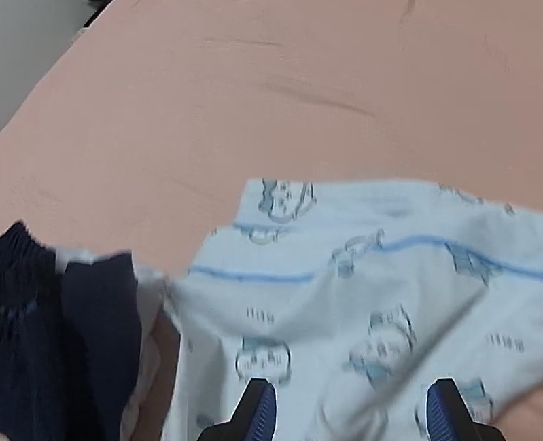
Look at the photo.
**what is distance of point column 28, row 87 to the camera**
About 160.6 cm.

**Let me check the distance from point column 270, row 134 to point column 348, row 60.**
About 9.7 cm.

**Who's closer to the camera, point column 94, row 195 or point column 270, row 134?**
Point column 270, row 134.

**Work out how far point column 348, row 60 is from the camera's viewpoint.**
About 34.1 cm.

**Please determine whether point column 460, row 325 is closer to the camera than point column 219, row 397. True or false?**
True.

